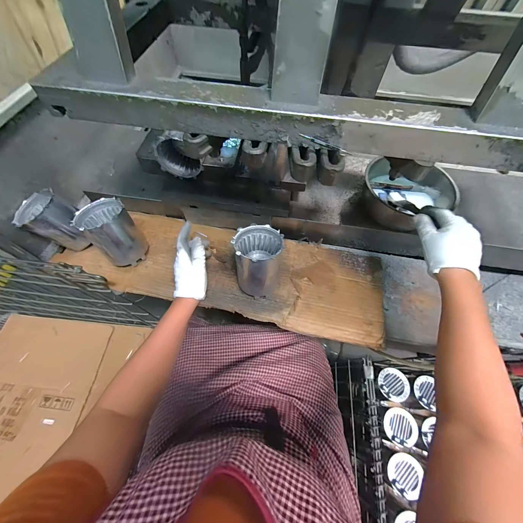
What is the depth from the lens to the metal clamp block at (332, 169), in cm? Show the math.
Edge pixels: (330, 149), (330, 186)
True span parallel to the image plane ≈ 4.7 cm
Span in pixels = 186 - 149 = 37 px
Focal length ≈ 230 px
Distance = focal length × true span / span in pixels = 230 × 4.7 / 37 = 29.2 cm
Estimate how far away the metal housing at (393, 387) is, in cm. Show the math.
Edge pixels: (393, 367), (393, 402)
True span parallel to the image plane ≈ 10.3 cm
Span in pixels = 402 - 367 = 35 px
Distance = focal length × true span / span in pixels = 230 × 10.3 / 35 = 67.7 cm
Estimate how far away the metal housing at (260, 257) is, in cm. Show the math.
Edge pixels: (257, 225), (257, 298)
True span parallel to the image plane ≈ 15.0 cm
Span in pixels = 298 - 225 = 73 px
Distance = focal length × true span / span in pixels = 230 × 15.0 / 73 = 47.3 cm
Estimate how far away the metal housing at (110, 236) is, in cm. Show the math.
Edge pixels: (87, 204), (144, 259)
True span parallel to the image plane ≈ 17.1 cm
Span in pixels = √((144 - 87)² + (259 - 204)²) = 79 px
Distance = focal length × true span / span in pixels = 230 × 17.1 / 79 = 49.8 cm
